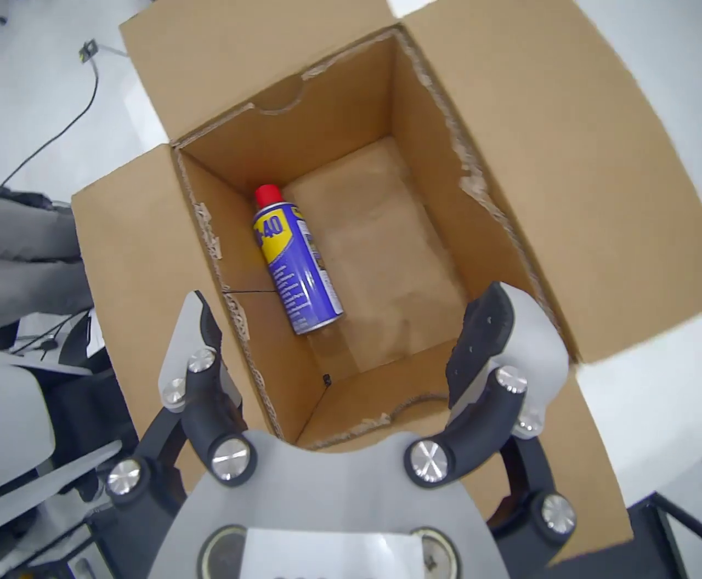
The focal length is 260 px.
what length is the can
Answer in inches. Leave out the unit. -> 7.8
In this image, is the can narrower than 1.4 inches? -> No
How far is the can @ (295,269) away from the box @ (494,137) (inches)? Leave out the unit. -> 9.0
